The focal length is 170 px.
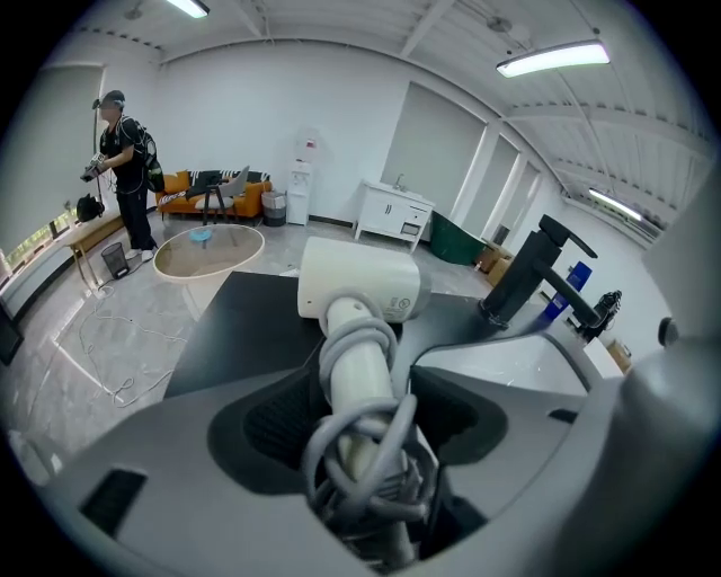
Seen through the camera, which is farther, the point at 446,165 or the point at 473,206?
the point at 473,206

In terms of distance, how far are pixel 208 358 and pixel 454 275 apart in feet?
8.46

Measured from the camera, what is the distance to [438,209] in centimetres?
269.0

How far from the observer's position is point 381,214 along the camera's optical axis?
7.054 feet

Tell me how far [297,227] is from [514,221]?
440.3 cm

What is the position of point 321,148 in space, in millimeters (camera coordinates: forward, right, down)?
(1875, -531, -1895)

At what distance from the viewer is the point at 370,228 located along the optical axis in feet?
7.40

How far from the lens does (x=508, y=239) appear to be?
3156mm

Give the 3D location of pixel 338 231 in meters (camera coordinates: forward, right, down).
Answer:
(2.368, -0.325, -0.826)

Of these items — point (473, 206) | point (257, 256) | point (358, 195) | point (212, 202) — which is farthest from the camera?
point (473, 206)

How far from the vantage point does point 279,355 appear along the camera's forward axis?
0.12 m

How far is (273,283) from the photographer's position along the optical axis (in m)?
0.18

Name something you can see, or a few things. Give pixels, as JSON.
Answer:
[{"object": "person", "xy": [125, 170]}, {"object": "hair dryer", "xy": [361, 283]}]

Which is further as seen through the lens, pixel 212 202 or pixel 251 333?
pixel 212 202

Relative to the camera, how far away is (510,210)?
2.72 m

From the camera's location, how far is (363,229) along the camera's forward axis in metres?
2.25

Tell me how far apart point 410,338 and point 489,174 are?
376.0 cm

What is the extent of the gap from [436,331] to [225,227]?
126.6 cm
